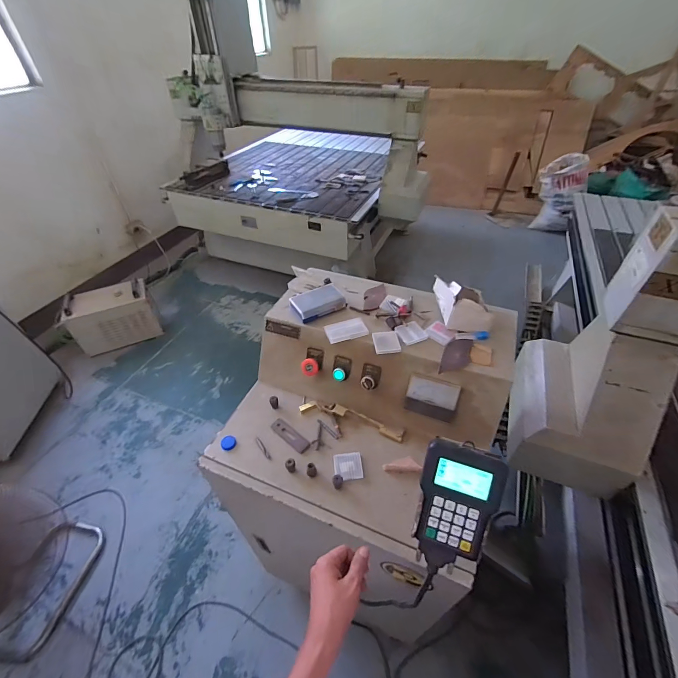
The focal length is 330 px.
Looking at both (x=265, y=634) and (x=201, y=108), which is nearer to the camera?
(x=265, y=634)

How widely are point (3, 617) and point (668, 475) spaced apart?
86.48 inches

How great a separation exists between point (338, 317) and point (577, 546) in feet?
3.884

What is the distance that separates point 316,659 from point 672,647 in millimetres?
727

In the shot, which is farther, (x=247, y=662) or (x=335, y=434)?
(x=247, y=662)

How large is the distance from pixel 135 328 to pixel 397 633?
216.8 centimetres

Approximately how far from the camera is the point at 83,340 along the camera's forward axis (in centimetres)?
214.0

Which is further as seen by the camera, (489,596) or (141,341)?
(141,341)

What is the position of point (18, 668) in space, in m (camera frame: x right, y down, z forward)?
(-1.113, 1.143, 1.161)

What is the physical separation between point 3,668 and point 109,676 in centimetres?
38.5

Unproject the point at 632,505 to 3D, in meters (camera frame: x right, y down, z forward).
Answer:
(0.743, 0.420, 0.846)

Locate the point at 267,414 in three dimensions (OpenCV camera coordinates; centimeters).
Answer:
(-16.2, 17.1, 76.0)

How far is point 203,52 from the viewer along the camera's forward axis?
2.077 meters

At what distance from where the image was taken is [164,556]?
1372 mm

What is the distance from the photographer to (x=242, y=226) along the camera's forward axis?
7.543 ft

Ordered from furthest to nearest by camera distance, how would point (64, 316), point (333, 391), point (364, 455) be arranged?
point (64, 316) > point (333, 391) > point (364, 455)

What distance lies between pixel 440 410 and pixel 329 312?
32.2 cm

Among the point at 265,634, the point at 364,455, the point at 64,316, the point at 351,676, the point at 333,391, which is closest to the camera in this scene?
the point at 364,455

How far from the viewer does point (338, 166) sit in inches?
102.26

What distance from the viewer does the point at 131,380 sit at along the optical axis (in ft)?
6.759

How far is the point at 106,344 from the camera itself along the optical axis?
2201mm

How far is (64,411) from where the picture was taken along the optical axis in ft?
6.152

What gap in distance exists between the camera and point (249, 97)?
7.421 feet
